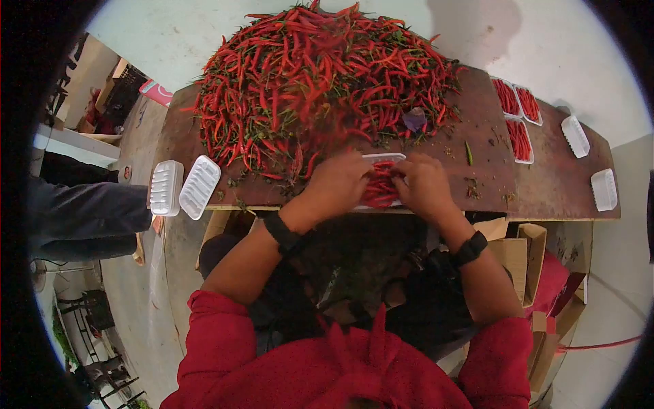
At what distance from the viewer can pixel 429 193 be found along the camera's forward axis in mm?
289

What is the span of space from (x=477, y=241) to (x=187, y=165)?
62.6 cm

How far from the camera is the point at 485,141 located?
37.1 cm

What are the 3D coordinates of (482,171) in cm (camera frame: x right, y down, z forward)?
(29.0, -9.6, 36.8)

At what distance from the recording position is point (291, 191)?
1.255ft

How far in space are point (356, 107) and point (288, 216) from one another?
0.803ft

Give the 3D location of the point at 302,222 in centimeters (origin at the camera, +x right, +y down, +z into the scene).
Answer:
(-5.8, 0.7, 27.4)

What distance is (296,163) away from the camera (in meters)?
0.371

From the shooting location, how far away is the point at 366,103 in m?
0.358

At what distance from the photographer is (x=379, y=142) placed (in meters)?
0.382

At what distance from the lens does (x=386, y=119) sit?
372 millimetres

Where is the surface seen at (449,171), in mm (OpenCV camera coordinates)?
(206, -89, 373)

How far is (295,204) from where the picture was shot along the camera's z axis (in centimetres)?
28.3

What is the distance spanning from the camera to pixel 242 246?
0.848 ft
